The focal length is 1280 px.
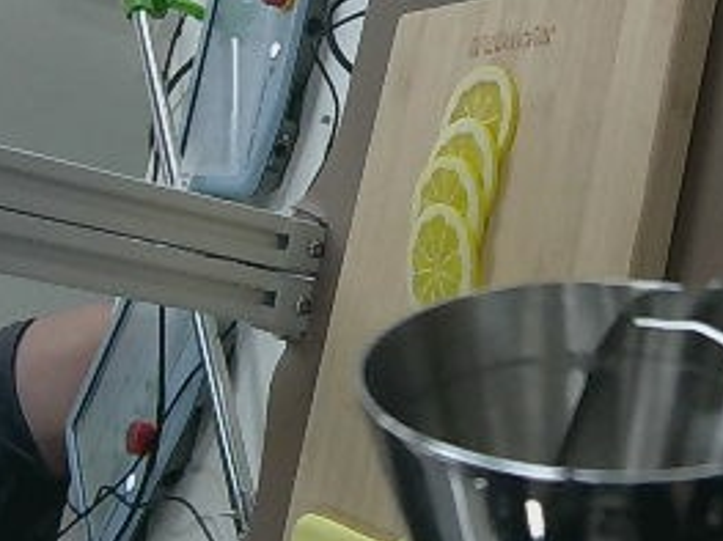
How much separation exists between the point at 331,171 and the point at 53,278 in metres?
0.17

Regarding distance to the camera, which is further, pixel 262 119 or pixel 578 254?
pixel 262 119

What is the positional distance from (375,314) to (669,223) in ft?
0.65

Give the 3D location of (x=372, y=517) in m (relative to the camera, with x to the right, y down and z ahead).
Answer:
(0.006, 0.110, 0.591)

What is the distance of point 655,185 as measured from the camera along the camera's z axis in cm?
47.1

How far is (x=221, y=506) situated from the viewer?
1044 millimetres

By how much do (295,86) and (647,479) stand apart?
93.5cm

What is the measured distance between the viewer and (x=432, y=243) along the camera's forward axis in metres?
0.58

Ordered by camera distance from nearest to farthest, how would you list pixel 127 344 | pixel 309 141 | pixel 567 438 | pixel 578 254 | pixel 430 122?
pixel 567 438, pixel 578 254, pixel 430 122, pixel 309 141, pixel 127 344

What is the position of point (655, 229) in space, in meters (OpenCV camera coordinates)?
(0.110, -0.015, 0.471)

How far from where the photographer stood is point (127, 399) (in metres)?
1.20

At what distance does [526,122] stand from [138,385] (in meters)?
0.70

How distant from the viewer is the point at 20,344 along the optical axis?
1525 millimetres

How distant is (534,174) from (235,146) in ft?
2.02

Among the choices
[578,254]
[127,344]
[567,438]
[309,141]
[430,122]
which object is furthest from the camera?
[127,344]

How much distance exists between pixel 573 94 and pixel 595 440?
348 mm

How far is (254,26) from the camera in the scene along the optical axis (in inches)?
44.78

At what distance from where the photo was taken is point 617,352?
0.632ft

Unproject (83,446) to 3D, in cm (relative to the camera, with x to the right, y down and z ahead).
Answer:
(-26.2, 16.5, 128.2)

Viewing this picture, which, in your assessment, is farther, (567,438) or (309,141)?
(309,141)

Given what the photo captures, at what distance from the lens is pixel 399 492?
0.17 metres

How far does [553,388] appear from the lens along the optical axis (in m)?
0.20

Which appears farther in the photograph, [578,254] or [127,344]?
[127,344]
